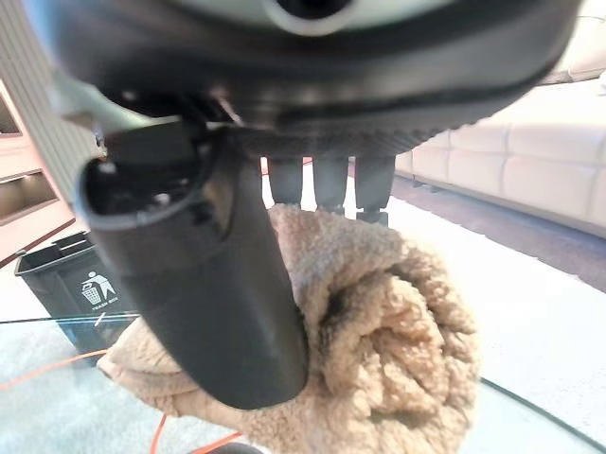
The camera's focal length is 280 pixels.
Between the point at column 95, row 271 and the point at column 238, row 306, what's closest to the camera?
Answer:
It's the point at column 238, row 306.
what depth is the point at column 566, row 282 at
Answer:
I'd estimate 0.638 meters.
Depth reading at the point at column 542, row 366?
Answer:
Roughly 0.479 meters from the viewpoint.
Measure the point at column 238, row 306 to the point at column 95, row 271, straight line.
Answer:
It's about 0.741 meters.
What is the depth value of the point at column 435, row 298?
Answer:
I'd say 0.077 meters.
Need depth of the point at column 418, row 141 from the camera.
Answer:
That's 0.071 meters.
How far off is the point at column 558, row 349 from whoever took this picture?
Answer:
About 0.499 meters from the camera.
